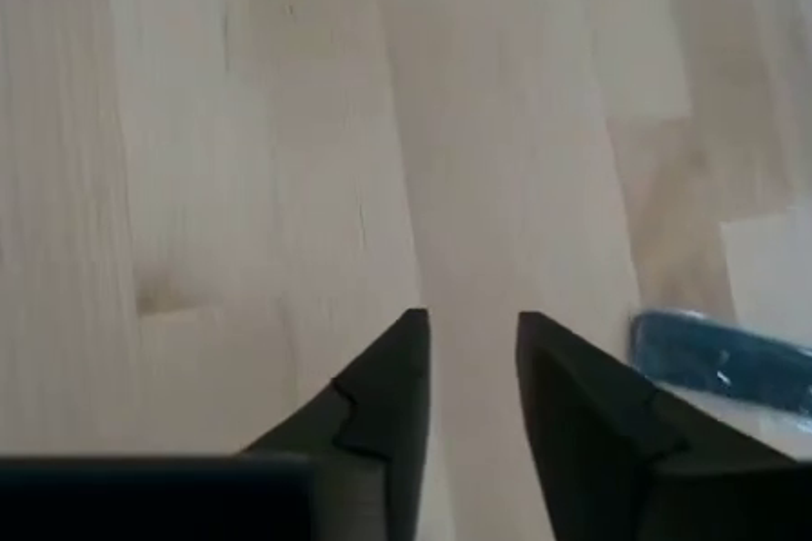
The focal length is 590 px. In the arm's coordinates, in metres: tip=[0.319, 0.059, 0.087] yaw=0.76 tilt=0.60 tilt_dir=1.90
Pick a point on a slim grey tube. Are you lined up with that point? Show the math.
Slim grey tube: at (749, 369)
Spot straight below the gripper: (371, 342)
Gap right in the image ≈ 0.164 m
Gap up in the image ≈ -0.011 m
Image right, in the arm's axes = (cos(yaw), sin(yaw)) = (cos(0.76), sin(0.76)) = (0.725, 0.689)
Image up, in the arm's axes = (-sin(yaw), cos(yaw)) = (-0.689, 0.725)
Move = gap right · image right + gap up · image up = 0.164 · (0.725, 0.689) + (-0.011) · (-0.689, 0.725) = (0.126, 0.105) m
New position = tip + move = (0.319, 0.059) + (0.126, 0.105) = (0.445, 0.164) m
Distance to move = √(0.126² + 0.105²) = 0.164 m
Lined up (within 0.02 m)? 0.164 ≥ 0.02, so no
